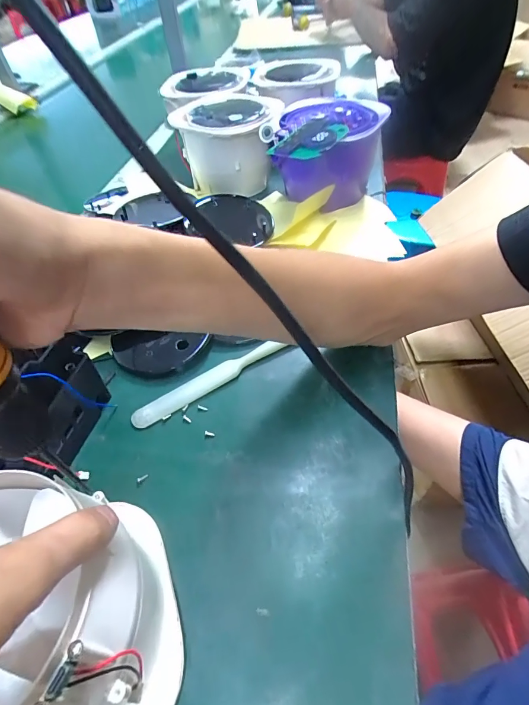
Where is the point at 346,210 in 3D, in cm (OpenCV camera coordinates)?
(11.1, -19.2, 50.1)

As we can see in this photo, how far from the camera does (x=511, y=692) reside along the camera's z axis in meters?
0.367

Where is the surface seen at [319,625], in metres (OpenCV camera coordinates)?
(0.033, 0.161, 0.218)

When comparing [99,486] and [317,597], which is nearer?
[317,597]

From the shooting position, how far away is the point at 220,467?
0.280m

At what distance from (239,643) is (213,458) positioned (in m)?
0.115

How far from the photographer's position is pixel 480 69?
1089mm

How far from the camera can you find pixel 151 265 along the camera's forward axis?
0.164 metres

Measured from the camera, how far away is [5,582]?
0.353ft

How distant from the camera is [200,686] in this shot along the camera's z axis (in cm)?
20.2

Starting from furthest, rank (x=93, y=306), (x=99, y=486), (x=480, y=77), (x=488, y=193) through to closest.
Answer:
(x=480, y=77) → (x=488, y=193) → (x=99, y=486) → (x=93, y=306)

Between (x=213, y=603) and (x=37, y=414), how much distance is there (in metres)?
0.181

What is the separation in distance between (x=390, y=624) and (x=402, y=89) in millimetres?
1334

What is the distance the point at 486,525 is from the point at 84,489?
527 millimetres

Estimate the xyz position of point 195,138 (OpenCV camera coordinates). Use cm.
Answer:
(-8.9, -27.6, 47.6)

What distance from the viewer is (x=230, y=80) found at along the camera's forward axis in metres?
0.592

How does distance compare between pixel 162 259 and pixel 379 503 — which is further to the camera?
pixel 379 503

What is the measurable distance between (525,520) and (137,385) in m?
0.508

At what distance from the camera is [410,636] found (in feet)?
0.693

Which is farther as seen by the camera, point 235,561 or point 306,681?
point 235,561

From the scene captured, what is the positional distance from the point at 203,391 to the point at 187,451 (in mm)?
56

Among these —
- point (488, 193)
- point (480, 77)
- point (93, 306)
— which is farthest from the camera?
point (480, 77)

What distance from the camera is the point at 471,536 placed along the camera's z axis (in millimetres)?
530
